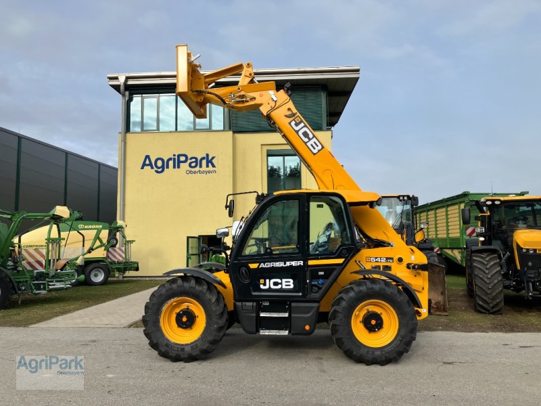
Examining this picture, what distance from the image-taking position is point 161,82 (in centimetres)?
1858

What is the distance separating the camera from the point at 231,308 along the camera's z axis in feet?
18.5

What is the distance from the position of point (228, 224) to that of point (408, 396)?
15.0 m

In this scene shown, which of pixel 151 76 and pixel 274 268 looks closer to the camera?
pixel 274 268

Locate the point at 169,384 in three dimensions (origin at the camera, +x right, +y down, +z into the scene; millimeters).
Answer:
(-1094, 1965, 4332)

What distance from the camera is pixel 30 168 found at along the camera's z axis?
84.7 feet

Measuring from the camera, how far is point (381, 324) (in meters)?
5.06

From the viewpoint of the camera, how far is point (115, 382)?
14.4 feet

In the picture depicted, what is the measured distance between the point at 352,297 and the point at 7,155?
82.6 ft

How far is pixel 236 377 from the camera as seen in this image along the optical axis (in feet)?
15.0

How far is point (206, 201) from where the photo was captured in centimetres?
1861

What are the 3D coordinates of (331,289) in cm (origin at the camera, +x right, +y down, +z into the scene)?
(85, 122, 560)

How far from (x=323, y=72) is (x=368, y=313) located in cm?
1525

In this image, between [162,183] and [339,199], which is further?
[162,183]

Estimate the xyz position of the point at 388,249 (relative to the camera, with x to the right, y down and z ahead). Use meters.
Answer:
(1.74, 0.68, 5.89)

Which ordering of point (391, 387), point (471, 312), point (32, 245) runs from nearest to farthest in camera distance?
point (391, 387), point (471, 312), point (32, 245)

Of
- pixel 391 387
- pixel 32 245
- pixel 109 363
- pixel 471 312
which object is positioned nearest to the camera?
pixel 391 387

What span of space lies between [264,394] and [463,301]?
732cm

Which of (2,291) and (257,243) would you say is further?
(2,291)

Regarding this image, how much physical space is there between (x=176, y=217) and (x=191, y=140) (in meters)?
3.67

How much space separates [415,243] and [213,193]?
33.0 feet

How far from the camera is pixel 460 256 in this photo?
15.3 meters

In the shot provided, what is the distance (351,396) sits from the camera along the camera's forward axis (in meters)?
4.00
